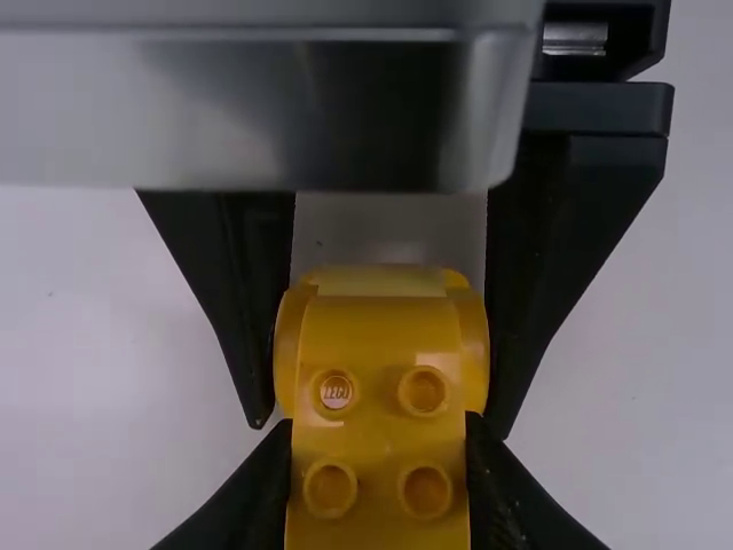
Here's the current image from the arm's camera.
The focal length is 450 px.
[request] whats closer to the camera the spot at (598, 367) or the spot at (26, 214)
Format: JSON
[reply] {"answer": "spot at (598, 367)"}
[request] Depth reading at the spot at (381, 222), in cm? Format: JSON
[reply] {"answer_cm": 15.8}
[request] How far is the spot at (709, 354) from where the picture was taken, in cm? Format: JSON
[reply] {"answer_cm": 14.0}
